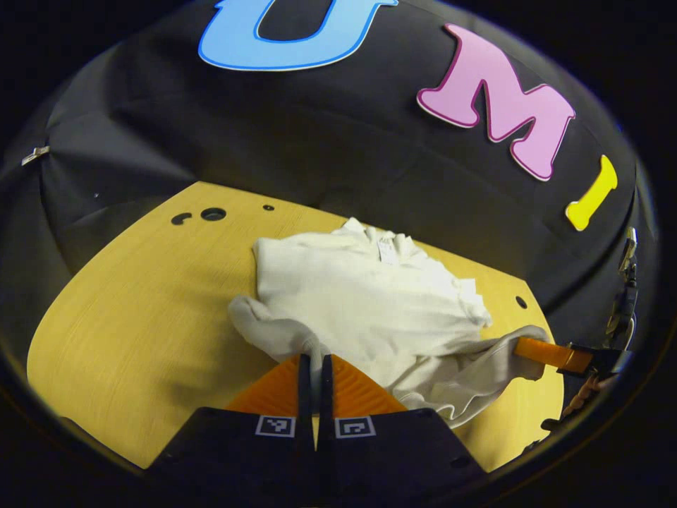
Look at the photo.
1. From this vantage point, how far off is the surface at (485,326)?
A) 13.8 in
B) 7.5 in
A
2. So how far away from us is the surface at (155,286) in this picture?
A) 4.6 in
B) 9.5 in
B
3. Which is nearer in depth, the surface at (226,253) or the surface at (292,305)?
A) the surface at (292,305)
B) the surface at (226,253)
A
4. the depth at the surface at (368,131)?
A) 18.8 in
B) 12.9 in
B
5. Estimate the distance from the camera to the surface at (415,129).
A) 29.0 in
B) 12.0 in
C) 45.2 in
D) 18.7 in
B
